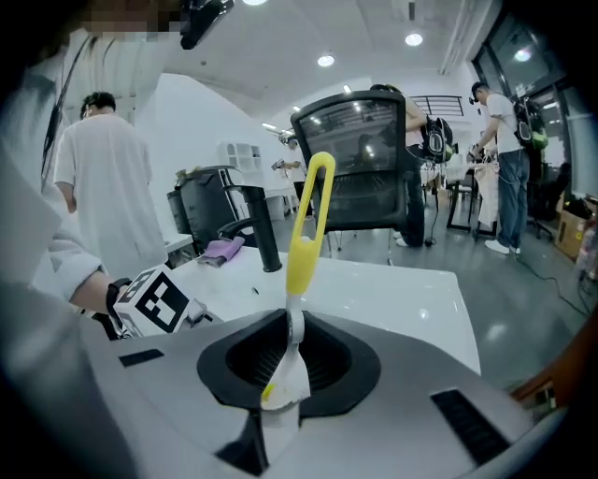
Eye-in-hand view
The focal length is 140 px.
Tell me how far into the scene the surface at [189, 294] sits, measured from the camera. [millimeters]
148 millimeters

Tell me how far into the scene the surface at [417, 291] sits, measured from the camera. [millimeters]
167 millimeters

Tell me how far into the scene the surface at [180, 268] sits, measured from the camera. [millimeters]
422 millimeters

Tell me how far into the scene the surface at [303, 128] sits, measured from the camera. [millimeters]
524 millimeters

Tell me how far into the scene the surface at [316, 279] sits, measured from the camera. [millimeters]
256 millimeters

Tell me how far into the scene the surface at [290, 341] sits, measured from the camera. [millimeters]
94 millimeters

